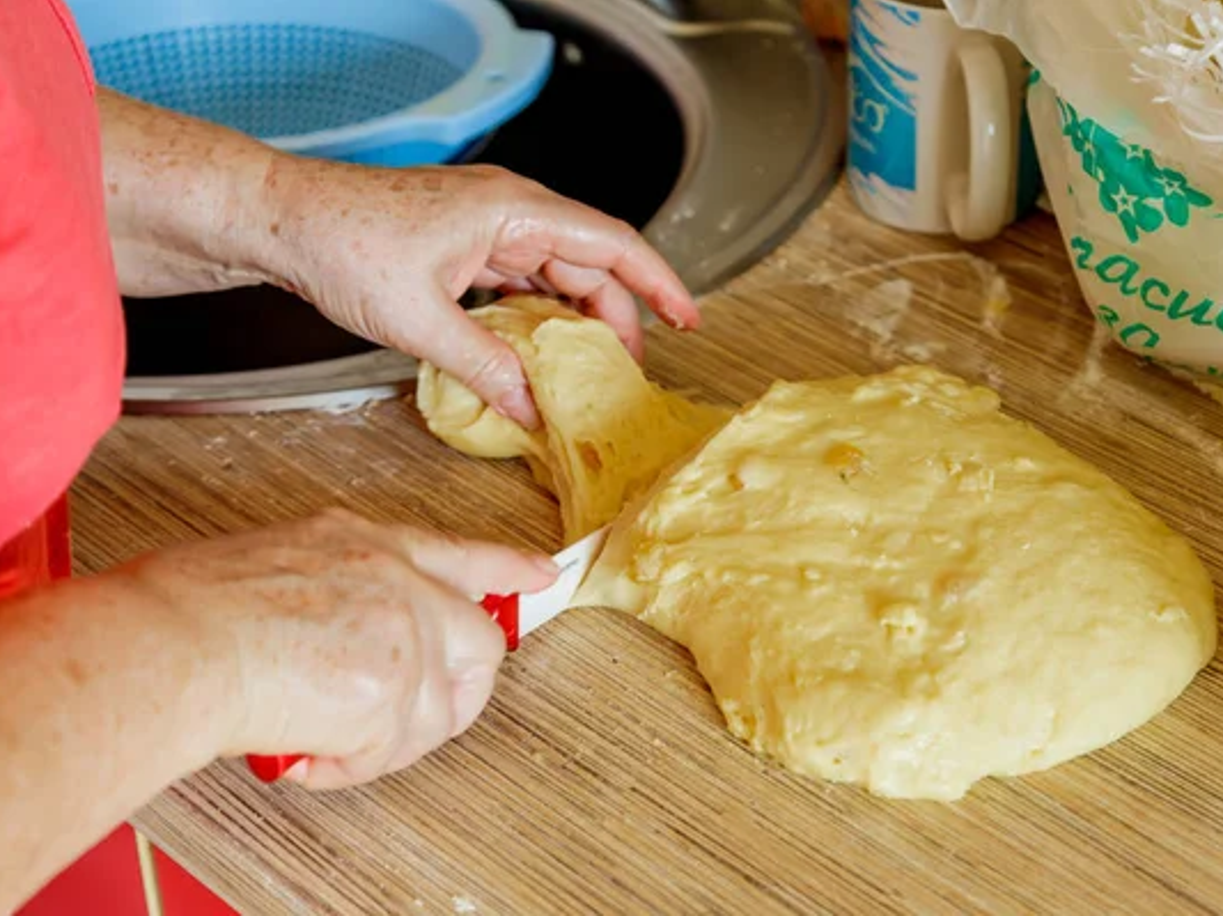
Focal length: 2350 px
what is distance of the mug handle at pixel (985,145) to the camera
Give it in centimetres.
Estimated at 98.8 cm.
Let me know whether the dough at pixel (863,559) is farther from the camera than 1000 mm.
No
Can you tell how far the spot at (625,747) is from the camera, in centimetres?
Around 80.2 cm.
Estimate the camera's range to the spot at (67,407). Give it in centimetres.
It's roughly 76.1 cm from the lens.
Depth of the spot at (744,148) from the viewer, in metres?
The depth is 1.088 m.
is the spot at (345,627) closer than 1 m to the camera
Yes
